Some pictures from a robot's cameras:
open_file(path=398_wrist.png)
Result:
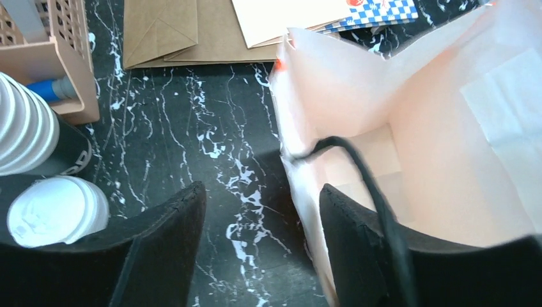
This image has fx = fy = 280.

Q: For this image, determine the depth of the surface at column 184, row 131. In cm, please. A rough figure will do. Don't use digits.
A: Thirty-nine centimetres
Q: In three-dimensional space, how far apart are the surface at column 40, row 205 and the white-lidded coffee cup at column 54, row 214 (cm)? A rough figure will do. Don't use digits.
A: Two centimetres
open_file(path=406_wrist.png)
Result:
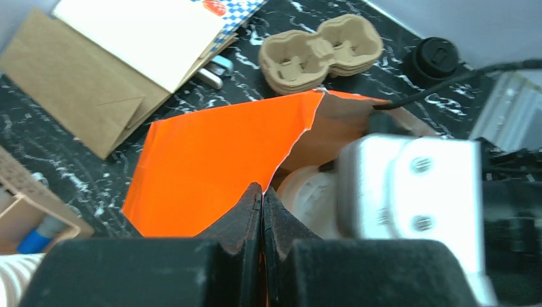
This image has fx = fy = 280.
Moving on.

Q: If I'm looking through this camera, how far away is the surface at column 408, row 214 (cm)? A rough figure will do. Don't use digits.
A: Nine centimetres
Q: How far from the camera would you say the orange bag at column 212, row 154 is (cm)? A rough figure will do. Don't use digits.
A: Nineteen centimetres
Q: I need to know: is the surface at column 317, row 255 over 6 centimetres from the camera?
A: No
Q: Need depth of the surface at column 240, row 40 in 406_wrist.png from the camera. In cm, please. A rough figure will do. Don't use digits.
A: Fifty-three centimetres
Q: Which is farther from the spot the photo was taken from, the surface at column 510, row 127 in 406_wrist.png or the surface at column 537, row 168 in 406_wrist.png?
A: The surface at column 510, row 127 in 406_wrist.png
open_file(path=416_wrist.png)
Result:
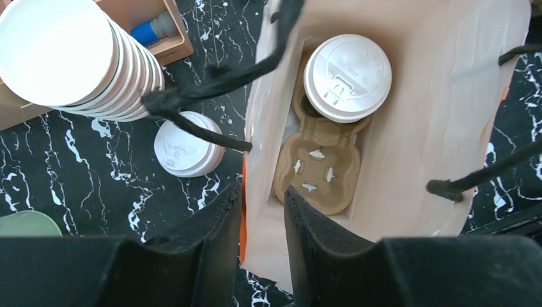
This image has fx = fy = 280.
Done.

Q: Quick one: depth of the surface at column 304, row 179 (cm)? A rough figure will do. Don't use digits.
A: Thirty-eight centimetres
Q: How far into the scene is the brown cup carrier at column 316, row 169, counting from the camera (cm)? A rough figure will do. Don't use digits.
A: Thirty-eight centimetres
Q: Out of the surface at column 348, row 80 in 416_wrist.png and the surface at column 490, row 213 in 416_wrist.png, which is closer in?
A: The surface at column 348, row 80 in 416_wrist.png
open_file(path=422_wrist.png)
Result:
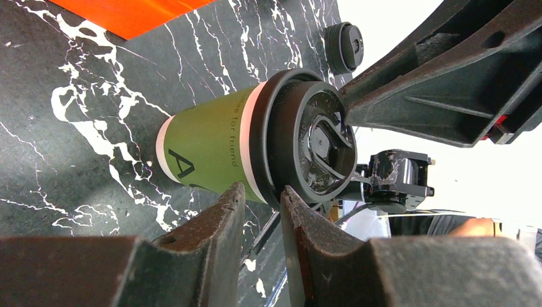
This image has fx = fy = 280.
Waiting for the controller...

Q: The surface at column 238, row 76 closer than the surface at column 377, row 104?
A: No
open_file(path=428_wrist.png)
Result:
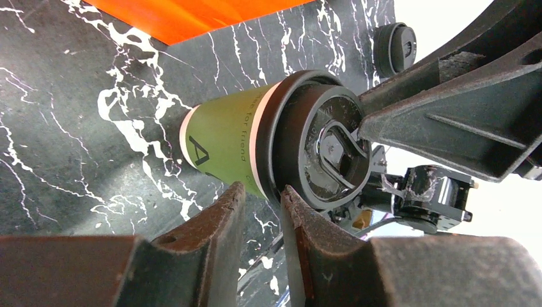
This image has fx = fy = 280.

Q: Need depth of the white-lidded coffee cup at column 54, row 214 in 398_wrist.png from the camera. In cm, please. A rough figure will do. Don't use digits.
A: Thirty-one centimetres
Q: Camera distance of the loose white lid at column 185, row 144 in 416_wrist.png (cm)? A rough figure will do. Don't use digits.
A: Thirty-six centimetres
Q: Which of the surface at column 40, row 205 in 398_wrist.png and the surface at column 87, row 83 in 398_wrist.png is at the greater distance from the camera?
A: The surface at column 87, row 83 in 398_wrist.png
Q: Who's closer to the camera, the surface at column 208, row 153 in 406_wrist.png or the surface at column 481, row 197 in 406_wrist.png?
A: The surface at column 481, row 197 in 406_wrist.png
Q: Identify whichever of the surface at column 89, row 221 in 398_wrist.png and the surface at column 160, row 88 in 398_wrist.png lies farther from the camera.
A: The surface at column 160, row 88 in 398_wrist.png
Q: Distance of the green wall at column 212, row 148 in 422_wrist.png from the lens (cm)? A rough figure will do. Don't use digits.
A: Seventeen centimetres
